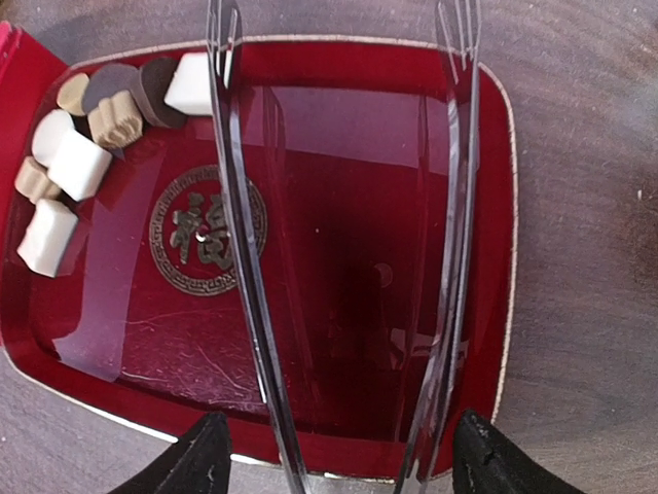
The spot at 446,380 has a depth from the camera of 12 cm.
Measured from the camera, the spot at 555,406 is 12 cm away.
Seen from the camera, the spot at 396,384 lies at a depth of 13 cm.
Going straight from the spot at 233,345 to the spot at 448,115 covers 13 cm.
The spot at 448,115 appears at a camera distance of 14 cm.
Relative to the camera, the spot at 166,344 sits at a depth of 13 cm.
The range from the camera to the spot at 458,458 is 8 cm.
